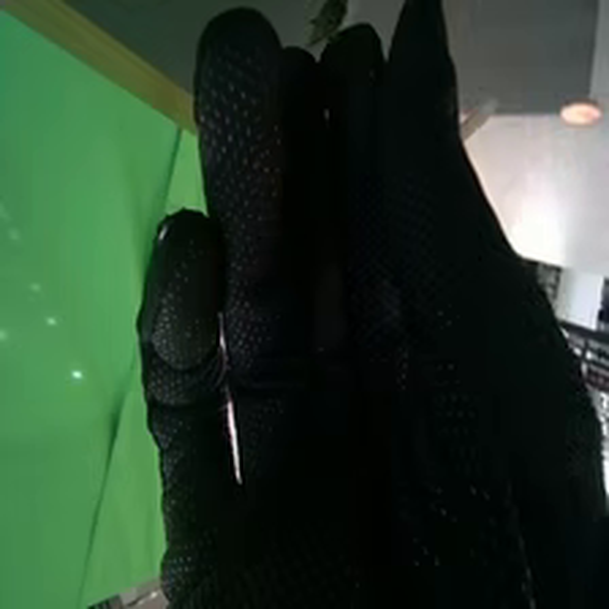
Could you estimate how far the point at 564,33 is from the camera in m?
0.104

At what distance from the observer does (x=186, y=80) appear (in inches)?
9.98

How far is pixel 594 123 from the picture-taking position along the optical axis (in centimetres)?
13.4

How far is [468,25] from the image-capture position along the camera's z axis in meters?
0.115

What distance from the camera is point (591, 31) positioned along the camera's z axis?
100mm

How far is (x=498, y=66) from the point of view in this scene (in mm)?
126

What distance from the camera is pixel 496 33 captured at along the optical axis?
4.45 inches

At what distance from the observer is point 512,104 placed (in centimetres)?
14.2

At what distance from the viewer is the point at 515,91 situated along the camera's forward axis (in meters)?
0.134
